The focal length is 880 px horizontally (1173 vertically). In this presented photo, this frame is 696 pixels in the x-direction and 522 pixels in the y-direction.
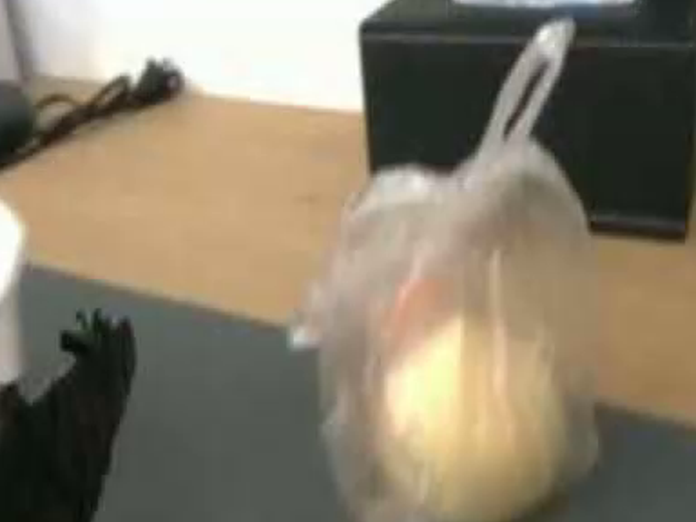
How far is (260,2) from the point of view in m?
0.80

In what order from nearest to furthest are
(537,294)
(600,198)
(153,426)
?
(537,294) → (153,426) → (600,198)

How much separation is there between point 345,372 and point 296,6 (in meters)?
0.47

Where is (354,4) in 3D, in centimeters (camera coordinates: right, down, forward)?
(0.7, -15.8, 74.5)

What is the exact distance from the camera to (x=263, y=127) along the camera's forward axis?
2.386 ft

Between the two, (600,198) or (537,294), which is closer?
(537,294)

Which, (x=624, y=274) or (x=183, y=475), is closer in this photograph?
(x=183, y=475)

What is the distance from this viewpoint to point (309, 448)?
409 mm

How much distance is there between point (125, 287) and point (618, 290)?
0.29 metres

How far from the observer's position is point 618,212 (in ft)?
1.73

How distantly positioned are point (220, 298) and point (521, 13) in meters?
0.23

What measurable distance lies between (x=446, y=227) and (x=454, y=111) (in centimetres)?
22.9

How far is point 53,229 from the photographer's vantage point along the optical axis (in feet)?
2.09

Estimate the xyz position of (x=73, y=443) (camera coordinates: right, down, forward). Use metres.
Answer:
(-0.034, 0.017, 0.114)

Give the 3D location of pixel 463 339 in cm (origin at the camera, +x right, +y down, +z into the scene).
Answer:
(4.6, 2.3, 34.6)

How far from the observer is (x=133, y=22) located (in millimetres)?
895

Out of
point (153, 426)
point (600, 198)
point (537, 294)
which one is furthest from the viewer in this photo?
point (600, 198)

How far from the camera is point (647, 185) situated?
51.5 centimetres

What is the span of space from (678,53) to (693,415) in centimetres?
17.2

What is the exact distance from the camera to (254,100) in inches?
30.40

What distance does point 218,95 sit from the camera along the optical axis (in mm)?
857

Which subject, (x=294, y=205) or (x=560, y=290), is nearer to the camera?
(x=560, y=290)

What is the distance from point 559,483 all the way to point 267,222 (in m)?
0.29
